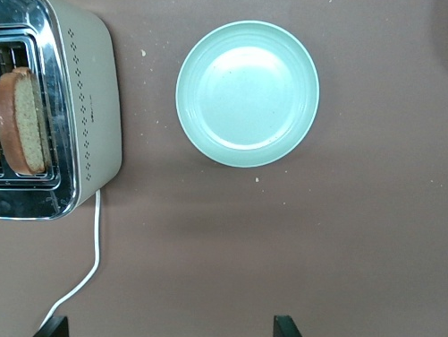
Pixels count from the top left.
[request] does moving the toaster to the mint-green plate located at (x=248, y=87) mean bringing it closer to the camera or farther from the camera?
[reply] farther
[request] Which way, left or right, should the mint-green plate located at (x=248, y=87) be dragged across the image to reach the toaster?
[reply] left
[request] In the frame, which way do you look from the toaster to find the mint-green plate located at (x=248, y=87): down or up?
[reply] down
